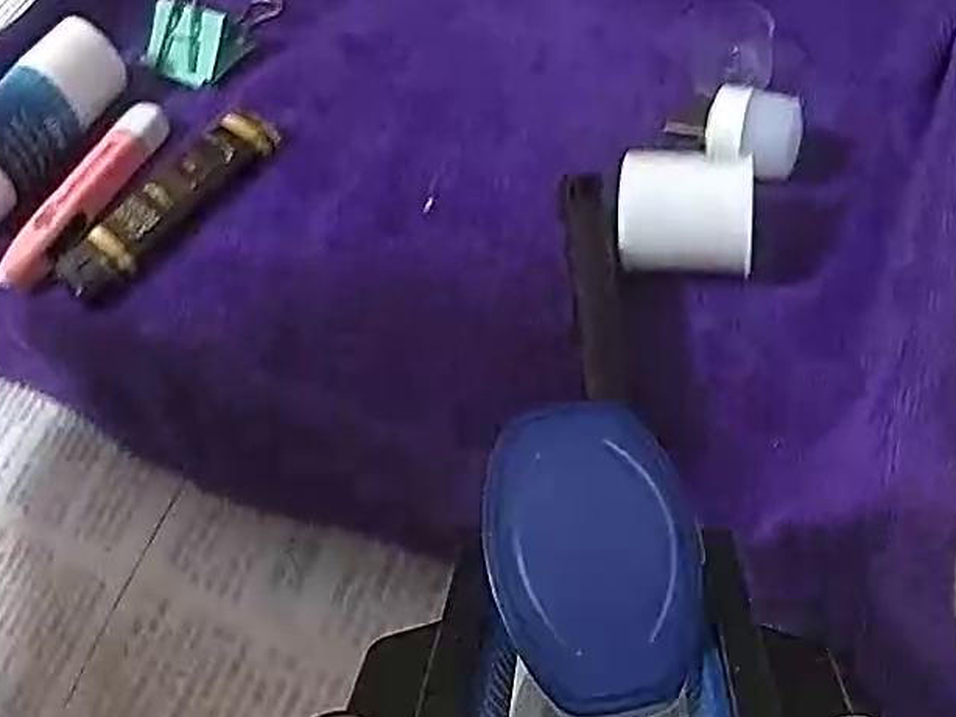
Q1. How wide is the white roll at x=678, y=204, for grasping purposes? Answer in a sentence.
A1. The physical width of the white roll at x=678, y=204 comes out to 3.1 cm.

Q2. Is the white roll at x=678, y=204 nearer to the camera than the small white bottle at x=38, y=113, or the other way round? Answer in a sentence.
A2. The nearer to the camera, of the small white bottle at x=38, y=113 and the white roll at x=678, y=204, is the white roll.

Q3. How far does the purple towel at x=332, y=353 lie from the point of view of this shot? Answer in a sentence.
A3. The z-distance from the camera to the purple towel at x=332, y=353 is 23.2 cm.

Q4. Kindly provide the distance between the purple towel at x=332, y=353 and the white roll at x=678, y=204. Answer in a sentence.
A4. distance from the purple towel at x=332, y=353 to the white roll at x=678, y=204 is roughly 9.2 cm

